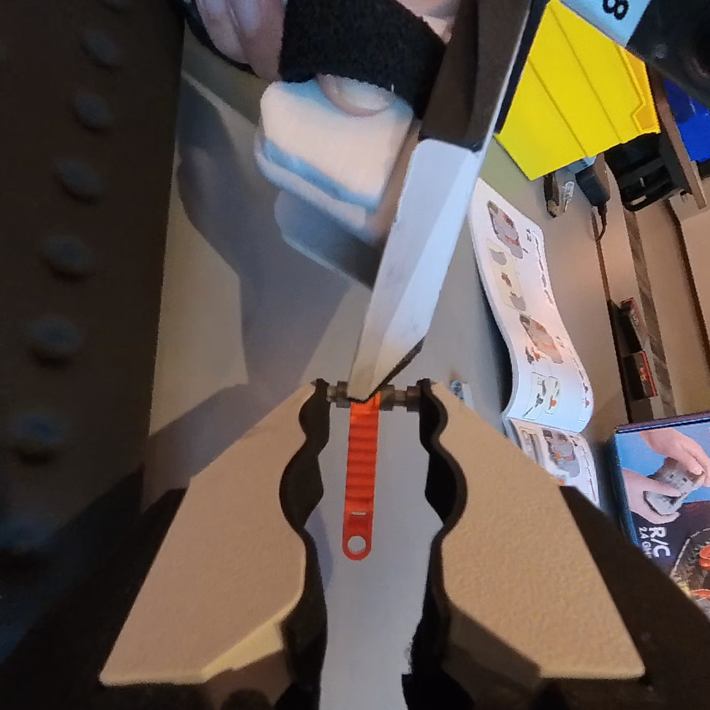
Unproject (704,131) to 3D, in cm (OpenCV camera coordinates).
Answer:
(136.9, -83.6, 202.0)

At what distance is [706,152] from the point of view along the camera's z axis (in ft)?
6.898

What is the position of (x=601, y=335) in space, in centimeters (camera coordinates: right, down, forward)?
(25.8, -1.4, 51.1)

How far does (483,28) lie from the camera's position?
0.395ft

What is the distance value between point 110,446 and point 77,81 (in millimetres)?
94

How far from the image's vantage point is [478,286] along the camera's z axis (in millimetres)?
330

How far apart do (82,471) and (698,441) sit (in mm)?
408

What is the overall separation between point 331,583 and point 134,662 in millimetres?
118

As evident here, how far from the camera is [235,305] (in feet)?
0.600

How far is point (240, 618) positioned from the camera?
6.6 cm

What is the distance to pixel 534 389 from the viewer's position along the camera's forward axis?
314 millimetres

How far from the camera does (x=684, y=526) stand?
34.2 cm

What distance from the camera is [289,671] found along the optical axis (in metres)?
0.067

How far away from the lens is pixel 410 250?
12.6 centimetres

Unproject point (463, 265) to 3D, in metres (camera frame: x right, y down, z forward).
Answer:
(0.071, -0.052, 0.325)
